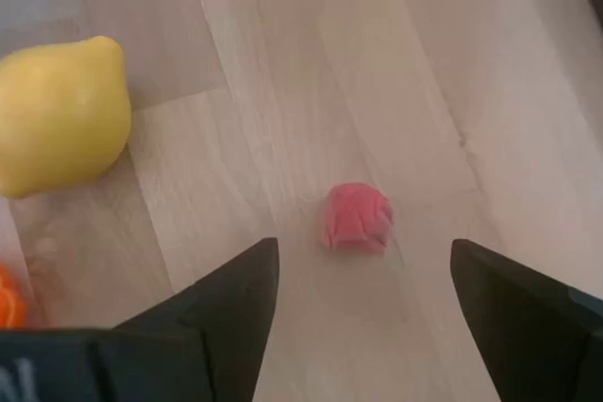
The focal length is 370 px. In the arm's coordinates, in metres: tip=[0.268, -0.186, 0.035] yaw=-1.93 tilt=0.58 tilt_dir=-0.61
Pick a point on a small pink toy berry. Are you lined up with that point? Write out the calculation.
Small pink toy berry: pixel (357, 218)
Where the gripper would land: (327, 266)
Offset right in the image ≈ 0.008 m
Offset up in the image ≈ 0.019 m
Image right, in the arm's axes = (cos(yaw), sin(yaw)) = (cos(-1.93), sin(-1.93)) = (-0.352, -0.936)
Image up, in the arm's axes = (-sin(yaw), cos(yaw)) = (0.936, -0.352)
Move = offset right × image right + offset up × image up = 0.008 × (-0.352, -0.936) + 0.019 × (0.936, -0.352) = (0.015, -0.014) m
Goal = tip + move = (0.268, -0.186) + (0.015, -0.014) = (0.283, -0.200) m
Length of the move = √(0.015² + (-0.014)²) = 0.021 m
Lined up (within 0.02 m)? 0.021 ≥ 0.02, so no
